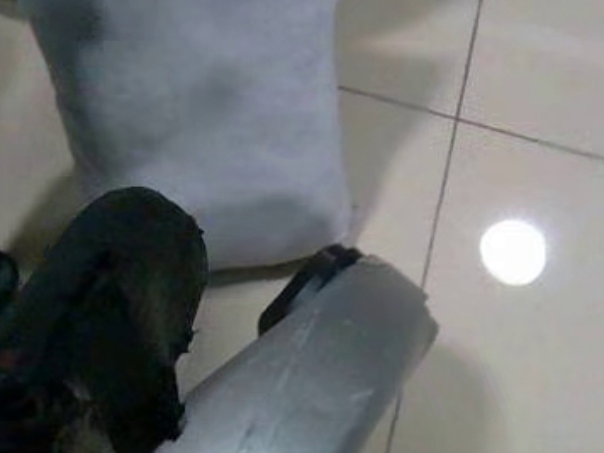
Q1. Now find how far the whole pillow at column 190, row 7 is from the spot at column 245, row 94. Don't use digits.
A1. Eight centimetres

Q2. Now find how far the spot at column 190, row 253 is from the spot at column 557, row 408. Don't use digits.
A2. Sixty-four centimetres

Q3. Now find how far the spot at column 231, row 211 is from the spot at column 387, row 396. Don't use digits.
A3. Thirty centimetres

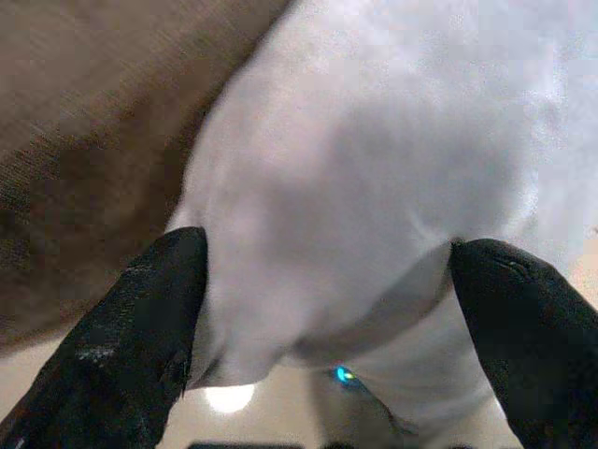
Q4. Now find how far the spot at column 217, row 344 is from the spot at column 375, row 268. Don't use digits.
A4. Four centimetres

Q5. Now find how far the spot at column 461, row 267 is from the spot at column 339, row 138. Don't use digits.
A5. Four centimetres

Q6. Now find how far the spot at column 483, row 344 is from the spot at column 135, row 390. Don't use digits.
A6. Eight centimetres

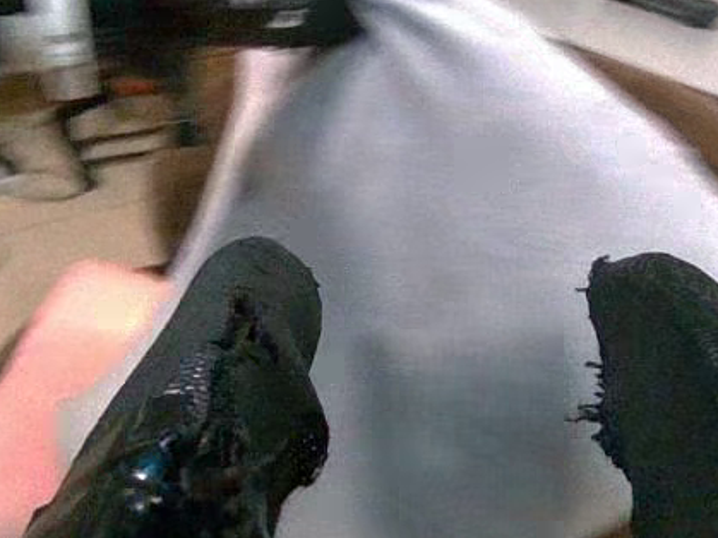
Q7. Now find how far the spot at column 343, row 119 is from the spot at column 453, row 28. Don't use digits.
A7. Five centimetres

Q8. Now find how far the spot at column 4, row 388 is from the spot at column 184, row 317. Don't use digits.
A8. Fifty-eight centimetres

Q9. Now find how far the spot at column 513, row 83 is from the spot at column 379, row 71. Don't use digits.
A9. Five centimetres

